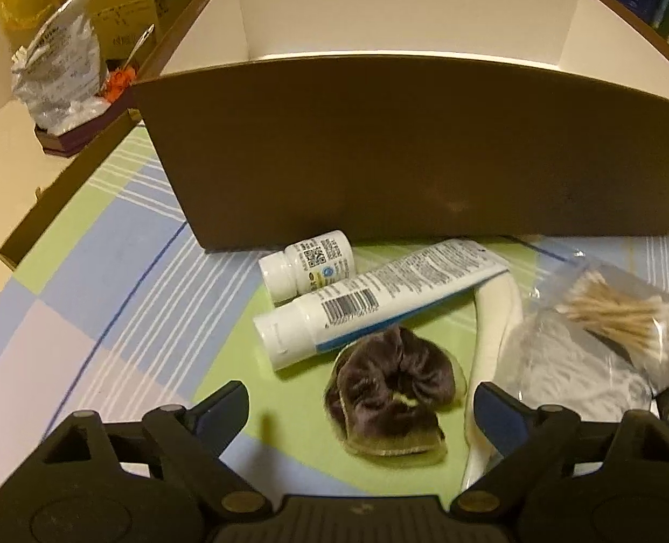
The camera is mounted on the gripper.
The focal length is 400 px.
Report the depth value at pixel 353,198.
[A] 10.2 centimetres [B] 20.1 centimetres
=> [B] 20.1 centimetres
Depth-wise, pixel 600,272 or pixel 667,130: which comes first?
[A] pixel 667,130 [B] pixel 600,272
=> [A] pixel 667,130
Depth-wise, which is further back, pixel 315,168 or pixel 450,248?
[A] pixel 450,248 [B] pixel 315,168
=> [A] pixel 450,248
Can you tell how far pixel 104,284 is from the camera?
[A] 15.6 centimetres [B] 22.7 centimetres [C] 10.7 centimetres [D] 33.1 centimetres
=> [B] 22.7 centimetres
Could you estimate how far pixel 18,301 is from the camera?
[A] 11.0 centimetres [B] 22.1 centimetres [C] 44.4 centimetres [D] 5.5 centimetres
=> [B] 22.1 centimetres
